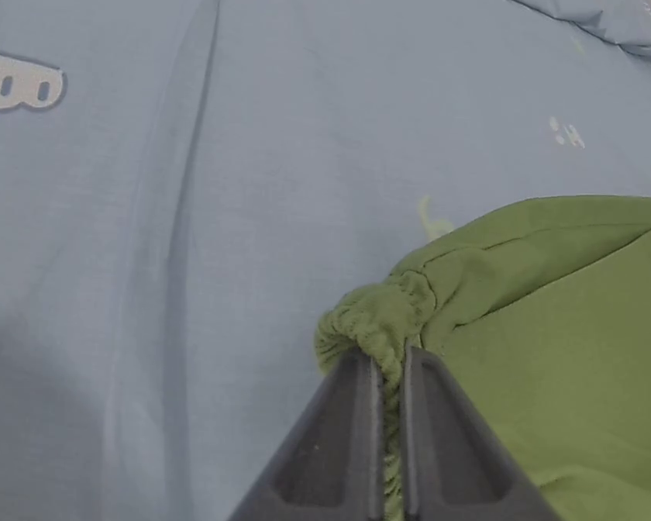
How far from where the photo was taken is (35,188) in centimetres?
15.0

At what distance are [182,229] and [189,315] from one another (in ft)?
0.118

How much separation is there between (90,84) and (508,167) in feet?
0.863

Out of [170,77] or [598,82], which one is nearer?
[170,77]

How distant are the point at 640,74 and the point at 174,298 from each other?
2.395ft

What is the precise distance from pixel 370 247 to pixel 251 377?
0.082 m

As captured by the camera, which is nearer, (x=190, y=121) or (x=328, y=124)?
(x=190, y=121)

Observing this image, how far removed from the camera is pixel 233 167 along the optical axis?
0.611ft

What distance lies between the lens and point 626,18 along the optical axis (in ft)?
1.504

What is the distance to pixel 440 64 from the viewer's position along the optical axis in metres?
0.276

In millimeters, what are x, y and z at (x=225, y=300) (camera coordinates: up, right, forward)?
(-17, -40, 166)

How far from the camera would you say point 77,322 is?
143 mm

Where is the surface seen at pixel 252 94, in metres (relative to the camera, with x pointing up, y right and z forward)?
(0.087, -0.042, 0.204)

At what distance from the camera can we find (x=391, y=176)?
21.9 centimetres

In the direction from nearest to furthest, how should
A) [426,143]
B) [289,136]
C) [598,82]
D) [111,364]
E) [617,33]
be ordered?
[111,364]
[289,136]
[426,143]
[598,82]
[617,33]

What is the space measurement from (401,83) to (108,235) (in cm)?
20.2

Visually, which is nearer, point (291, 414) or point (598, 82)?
point (291, 414)

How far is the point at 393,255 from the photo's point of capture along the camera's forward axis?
202 millimetres

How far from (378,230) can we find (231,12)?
0.535ft

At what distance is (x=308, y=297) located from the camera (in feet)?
0.589

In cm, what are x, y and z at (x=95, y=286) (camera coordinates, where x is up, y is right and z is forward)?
(-1.3, -8.7, 14.9)

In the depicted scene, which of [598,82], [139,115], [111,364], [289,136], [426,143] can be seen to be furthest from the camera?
[598,82]

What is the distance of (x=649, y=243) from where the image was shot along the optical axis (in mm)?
161
